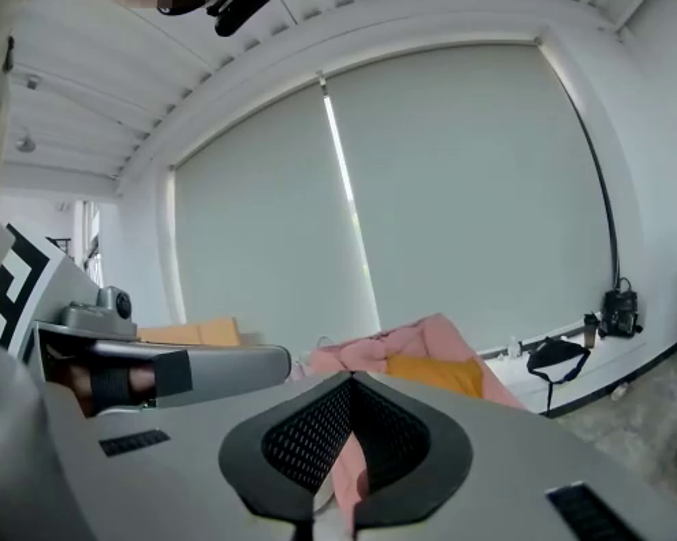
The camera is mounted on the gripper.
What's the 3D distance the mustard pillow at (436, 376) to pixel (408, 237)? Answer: About 73.7 centimeters
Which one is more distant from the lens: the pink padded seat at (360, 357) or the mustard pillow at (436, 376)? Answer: The pink padded seat
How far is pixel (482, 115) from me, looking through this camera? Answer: About 88.3 centimeters
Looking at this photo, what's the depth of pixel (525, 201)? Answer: About 87.4 centimeters
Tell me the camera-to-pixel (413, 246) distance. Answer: About 109.7 centimeters
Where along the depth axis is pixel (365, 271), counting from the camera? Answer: About 119.4 centimeters
